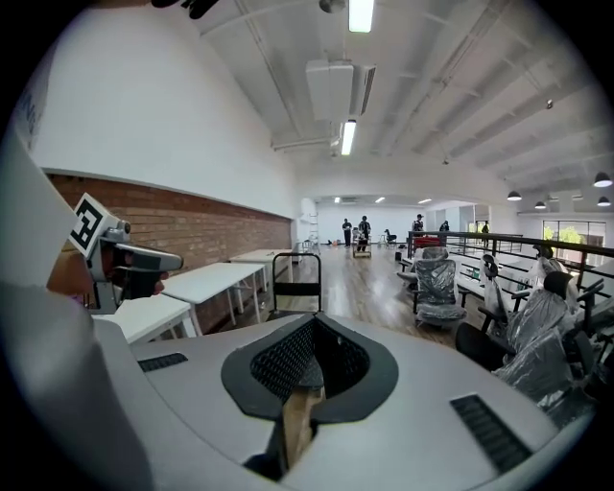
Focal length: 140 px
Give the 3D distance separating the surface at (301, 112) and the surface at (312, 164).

roughly 2.07 m

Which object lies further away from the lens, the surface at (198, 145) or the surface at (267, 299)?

the surface at (267, 299)

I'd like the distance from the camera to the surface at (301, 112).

roughly 2.15 m

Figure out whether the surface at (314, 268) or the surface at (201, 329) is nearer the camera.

the surface at (201, 329)

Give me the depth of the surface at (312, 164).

roughly 4.21 m

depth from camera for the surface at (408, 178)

roughly 3.84 m

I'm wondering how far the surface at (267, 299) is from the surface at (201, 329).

roughly 1.12 m

